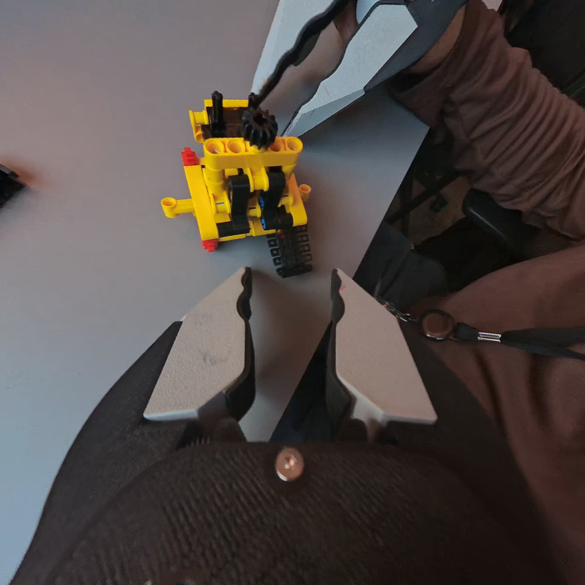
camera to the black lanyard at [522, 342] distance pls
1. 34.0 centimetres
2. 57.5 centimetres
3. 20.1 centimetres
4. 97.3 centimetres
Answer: 3. 20.1 centimetres
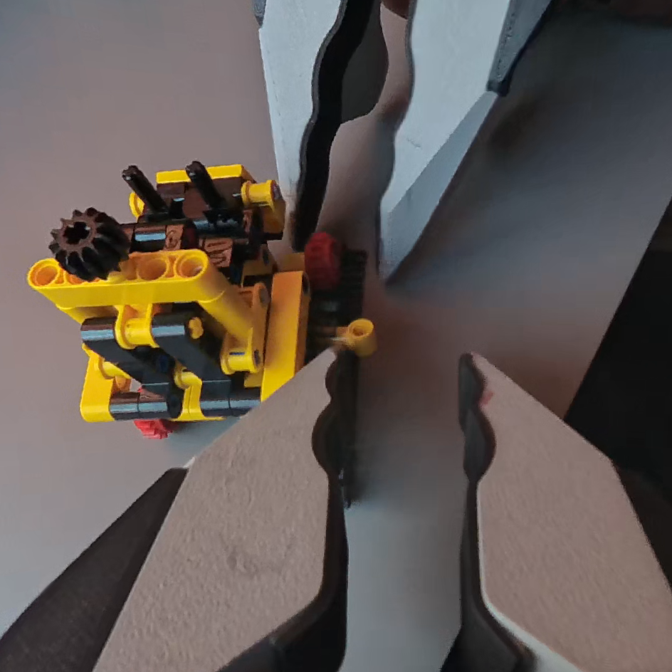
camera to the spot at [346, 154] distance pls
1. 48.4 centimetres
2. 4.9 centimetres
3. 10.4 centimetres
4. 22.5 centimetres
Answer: 4. 22.5 centimetres
